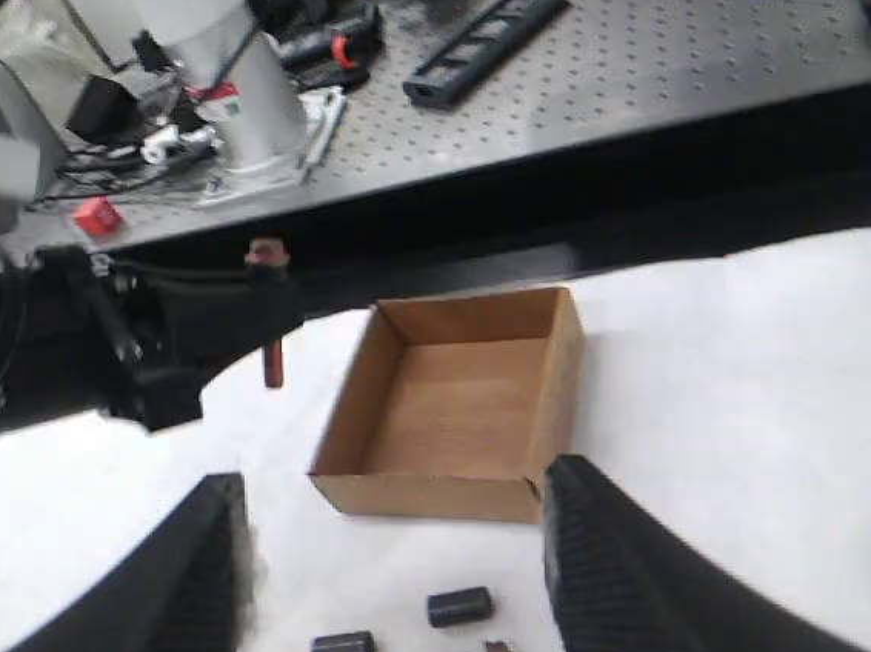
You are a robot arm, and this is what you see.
In the real world, how wide is the cardboard box? 16.6 cm
